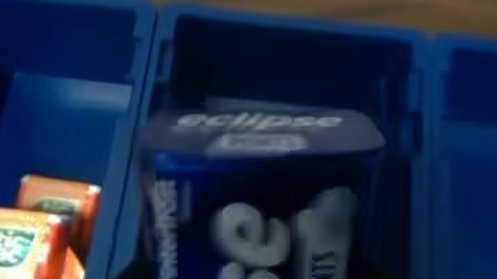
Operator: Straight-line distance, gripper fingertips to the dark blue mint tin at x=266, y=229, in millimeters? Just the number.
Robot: 28
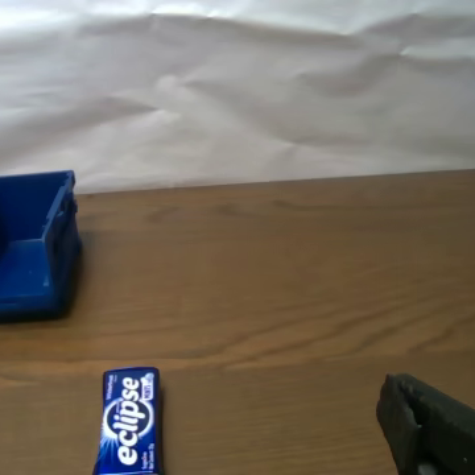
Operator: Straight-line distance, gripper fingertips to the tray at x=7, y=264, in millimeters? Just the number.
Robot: 394
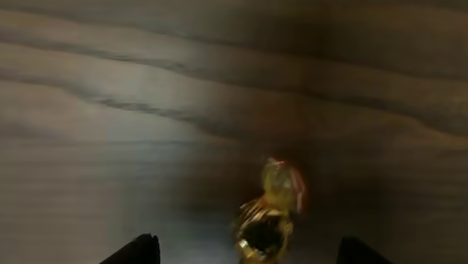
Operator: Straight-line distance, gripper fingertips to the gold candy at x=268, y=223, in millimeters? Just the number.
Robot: 33
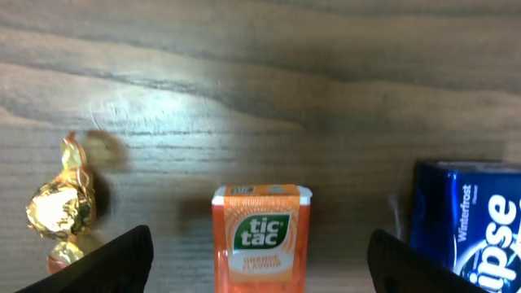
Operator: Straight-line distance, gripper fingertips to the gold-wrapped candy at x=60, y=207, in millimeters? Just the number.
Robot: 77
